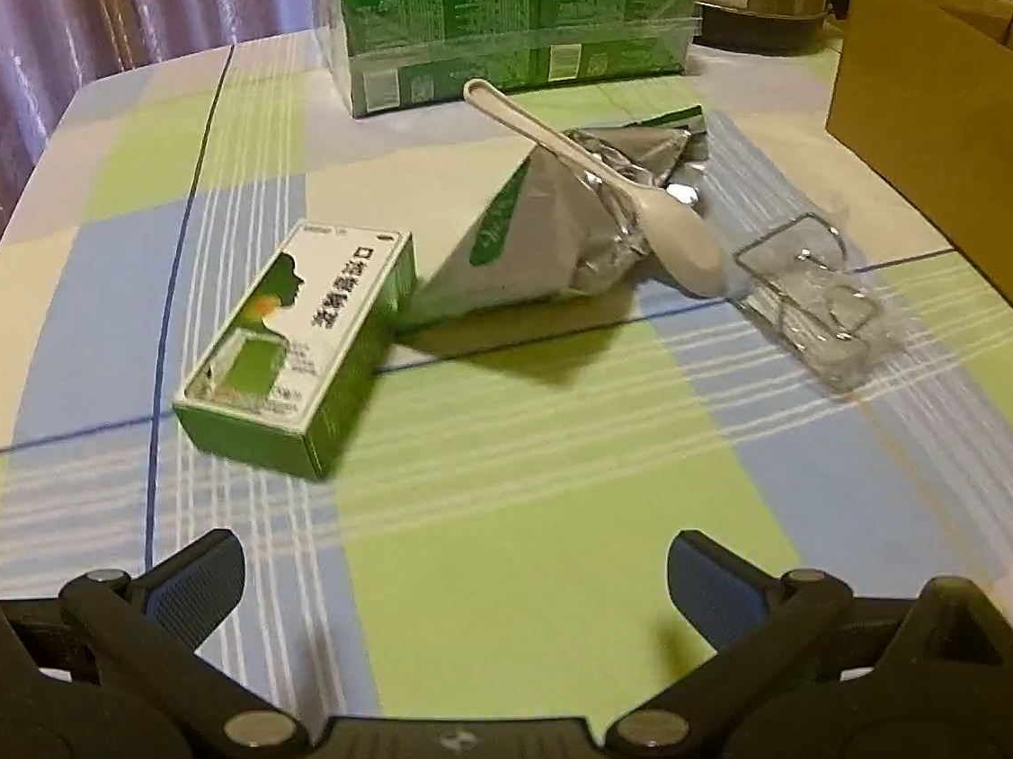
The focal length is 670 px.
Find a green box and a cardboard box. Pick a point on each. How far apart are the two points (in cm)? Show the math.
Green box: at (278, 392), depth ~ 21.9 cm
Cardboard box: at (1007, 100), depth ~ 24.0 cm
Offset in the image plane ~ 37.6 cm
Depth offset = 24.0 - 21.9 = 2.1 cm
Straight-line distance = sqrt(offset in the image plane**2 + depth offset**2) = sqrt(37.6**2 + 2.1**2) = 37.7 cm
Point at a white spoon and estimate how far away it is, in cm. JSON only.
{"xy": [677, 233], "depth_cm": 26.9}
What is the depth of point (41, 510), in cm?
21.9
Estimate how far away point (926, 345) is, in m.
0.26
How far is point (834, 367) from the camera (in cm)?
24.9
